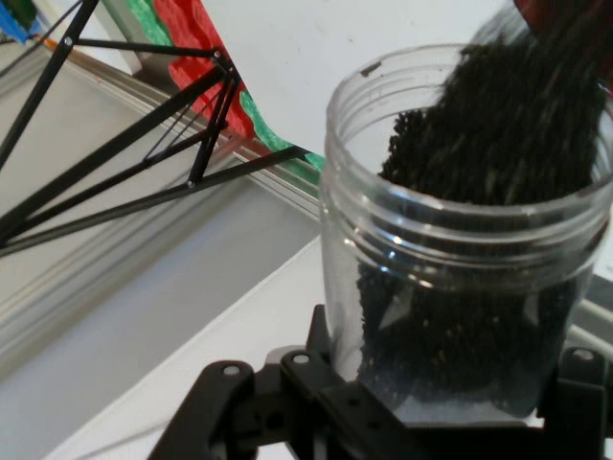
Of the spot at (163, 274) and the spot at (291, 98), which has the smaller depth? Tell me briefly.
The spot at (291, 98), by the look of it.
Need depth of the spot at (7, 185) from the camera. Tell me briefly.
Close to 1.493 m.
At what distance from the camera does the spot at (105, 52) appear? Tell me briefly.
Close to 1.226 m.
